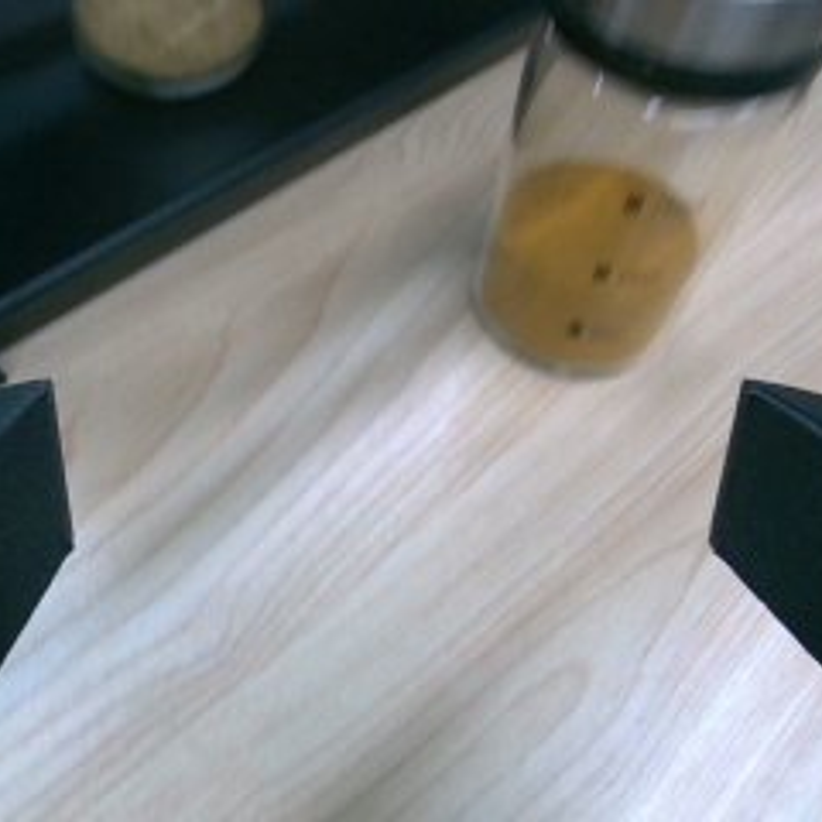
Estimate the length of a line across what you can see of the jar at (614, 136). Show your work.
Actual size ≈ 5.0 cm
Edges: (523, 83), (736, 208)
Size in pixels = sqrt((736 - 523)^2 + (208 - 83)^2) = 247 px
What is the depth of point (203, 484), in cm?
18.1
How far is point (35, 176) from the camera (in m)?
0.244
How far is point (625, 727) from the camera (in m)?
0.151
